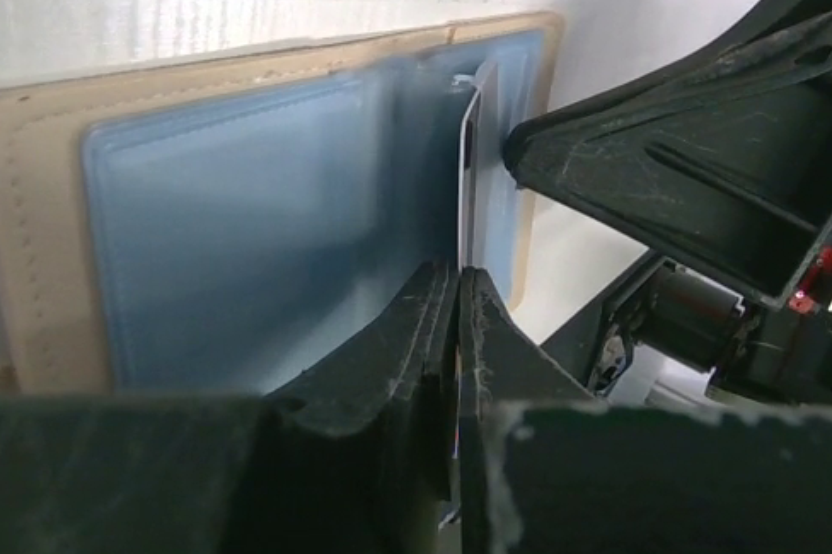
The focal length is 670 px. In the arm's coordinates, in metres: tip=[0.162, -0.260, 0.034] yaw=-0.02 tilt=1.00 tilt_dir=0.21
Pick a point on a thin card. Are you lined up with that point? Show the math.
Thin card: pixel (469, 169)
Going straight down, the gripper lands at: (374, 230)
Gap right in the image ≈ 0.026 m
Gap up in the image ≈ 0.007 m
Image right, in the arm's axes = (cos(yaw), sin(yaw)) = (cos(-0.02), sin(-0.02)) = (1.000, -0.020)
Image up, in the arm's axes = (-sin(yaw), cos(yaw)) = (0.020, 1.000)
Move = gap right · image right + gap up · image up = 0.026 · (1.000, -0.020) + 0.007 · (0.020, 1.000) = (0.026, 0.006) m
Goal = tip + move = (0.162, -0.260) + (0.026, 0.006) = (0.188, -0.254) m
Distance to move = √(0.026² + 0.006²) = 0.027 m
Lined up (within 0.02 m)? 0.027 ≥ 0.02, so no
